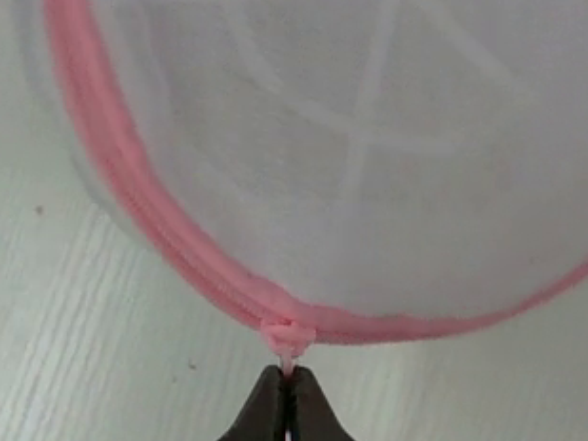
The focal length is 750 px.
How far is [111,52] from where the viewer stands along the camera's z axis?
26.5 cm

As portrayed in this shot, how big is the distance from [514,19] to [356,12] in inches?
2.11

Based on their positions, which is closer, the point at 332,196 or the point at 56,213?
the point at 332,196

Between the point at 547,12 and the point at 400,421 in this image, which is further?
the point at 400,421

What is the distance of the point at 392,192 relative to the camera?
0.828 feet

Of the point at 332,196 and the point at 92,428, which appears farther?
the point at 92,428

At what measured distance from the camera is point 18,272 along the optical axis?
28.1 centimetres

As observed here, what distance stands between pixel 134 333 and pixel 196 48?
0.108 m

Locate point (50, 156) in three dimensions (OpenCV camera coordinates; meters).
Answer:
(-0.093, -0.024, 0.285)

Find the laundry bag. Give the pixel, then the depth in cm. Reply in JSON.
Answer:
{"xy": [394, 71], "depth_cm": 25.8}

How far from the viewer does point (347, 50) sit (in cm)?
26.3

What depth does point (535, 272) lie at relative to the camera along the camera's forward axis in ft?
0.833

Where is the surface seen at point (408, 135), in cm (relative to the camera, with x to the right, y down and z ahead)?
(3.8, -2.8, 25.4)

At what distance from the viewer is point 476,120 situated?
0.821 feet

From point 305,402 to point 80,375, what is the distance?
0.178 m

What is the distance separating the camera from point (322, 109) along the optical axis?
26.0cm

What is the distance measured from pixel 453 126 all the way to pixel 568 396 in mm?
116

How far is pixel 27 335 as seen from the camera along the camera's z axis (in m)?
0.280
